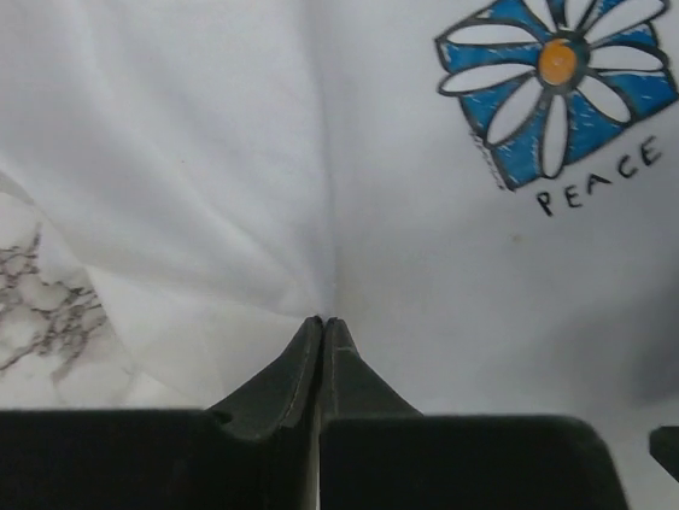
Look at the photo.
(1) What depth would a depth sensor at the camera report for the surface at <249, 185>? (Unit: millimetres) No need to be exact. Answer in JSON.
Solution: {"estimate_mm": 194}
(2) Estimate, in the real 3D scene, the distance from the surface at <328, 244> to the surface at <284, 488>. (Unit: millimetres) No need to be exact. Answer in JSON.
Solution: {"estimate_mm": 132}
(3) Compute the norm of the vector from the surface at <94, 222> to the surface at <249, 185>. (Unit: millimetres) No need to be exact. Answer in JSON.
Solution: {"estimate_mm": 69}
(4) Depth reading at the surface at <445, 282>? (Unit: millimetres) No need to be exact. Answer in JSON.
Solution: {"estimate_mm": 194}
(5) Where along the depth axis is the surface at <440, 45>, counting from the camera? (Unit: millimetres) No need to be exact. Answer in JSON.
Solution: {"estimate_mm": 186}
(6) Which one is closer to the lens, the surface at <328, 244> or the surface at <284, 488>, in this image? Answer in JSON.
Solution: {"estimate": "surface at <284, 488>"}
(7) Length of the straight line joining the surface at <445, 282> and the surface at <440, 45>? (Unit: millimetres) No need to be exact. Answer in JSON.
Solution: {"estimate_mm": 94}
